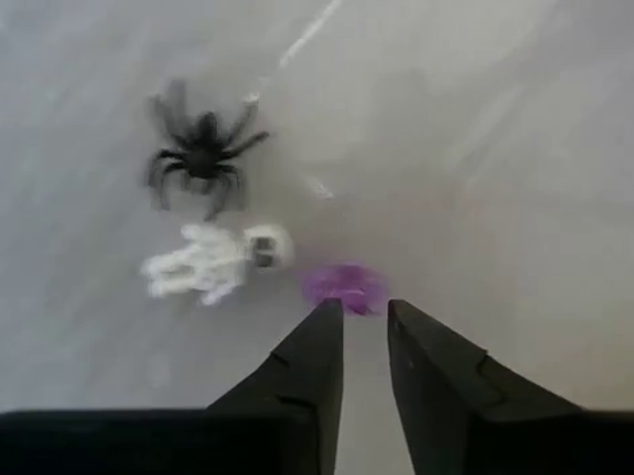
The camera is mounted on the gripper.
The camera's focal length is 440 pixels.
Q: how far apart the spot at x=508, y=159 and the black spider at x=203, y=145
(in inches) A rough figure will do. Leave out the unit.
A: 3
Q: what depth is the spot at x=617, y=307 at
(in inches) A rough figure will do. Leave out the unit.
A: 6
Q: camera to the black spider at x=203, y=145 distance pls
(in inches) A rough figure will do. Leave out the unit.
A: 4
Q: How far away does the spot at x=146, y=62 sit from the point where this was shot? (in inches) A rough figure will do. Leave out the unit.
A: 4
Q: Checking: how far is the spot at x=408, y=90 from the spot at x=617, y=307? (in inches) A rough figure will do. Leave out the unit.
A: 4
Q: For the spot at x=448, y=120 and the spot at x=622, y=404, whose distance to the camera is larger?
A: spot at x=622, y=404
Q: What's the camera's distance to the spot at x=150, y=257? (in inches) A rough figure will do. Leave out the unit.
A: 4
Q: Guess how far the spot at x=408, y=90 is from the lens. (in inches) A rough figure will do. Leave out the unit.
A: 5
